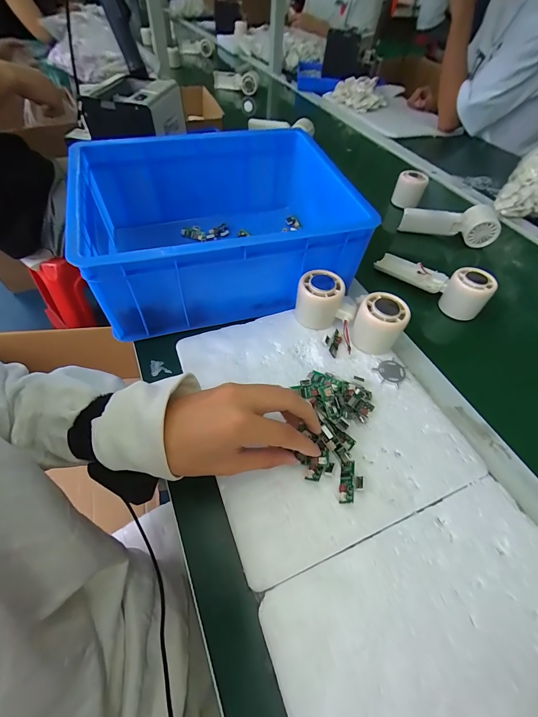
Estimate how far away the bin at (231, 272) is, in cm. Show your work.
Edge pixels: (66, 244), (380, 223)
Real span ~ 44.7 cm
Span in the image = sqrt((380 - 66)**2 + (244 - 223)**2) = 315 px
Focal length ~ 310 px
Distance = focal length * real span / span in the image = 310 * 44.7 / 315 = 44.0 cm
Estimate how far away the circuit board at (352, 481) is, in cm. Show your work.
Edge pixels: (349, 460), (349, 503)
Real span ~ 4.0 cm
Span in the image = 503 - 460 = 43 px
Distance = focal length * real span / span in the image = 310 * 4.0 / 43 = 28.8 cm
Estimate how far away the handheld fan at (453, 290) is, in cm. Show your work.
Edge pixels: (385, 253), (478, 314)
Real span ~ 16.9 cm
Span in the image = sqrt((478 - 385)**2 + (314 - 253)**2) = 111 px
Distance = focal length * real span / span in the image = 310 * 16.9 / 111 = 47.2 cm
